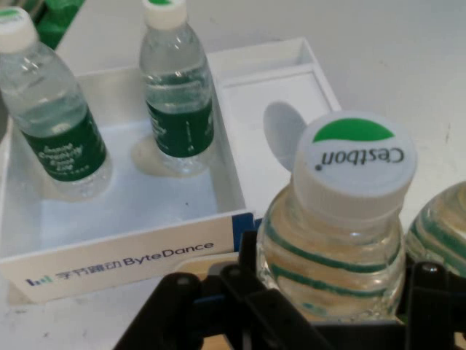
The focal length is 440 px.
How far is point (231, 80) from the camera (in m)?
0.424
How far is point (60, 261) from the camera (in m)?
0.333
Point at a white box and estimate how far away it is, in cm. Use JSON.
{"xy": [156, 219], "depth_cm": 42.3}
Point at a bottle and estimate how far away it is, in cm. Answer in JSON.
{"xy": [44, 100], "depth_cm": 34.1}
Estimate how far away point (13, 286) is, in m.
0.388
